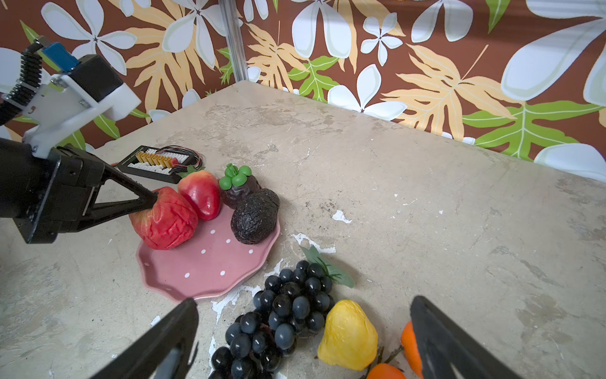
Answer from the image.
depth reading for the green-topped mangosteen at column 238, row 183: 31 cm
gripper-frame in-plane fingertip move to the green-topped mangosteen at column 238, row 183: 9 cm left, 4 cm down
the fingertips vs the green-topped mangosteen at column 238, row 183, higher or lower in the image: lower
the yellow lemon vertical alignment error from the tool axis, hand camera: 11 cm down
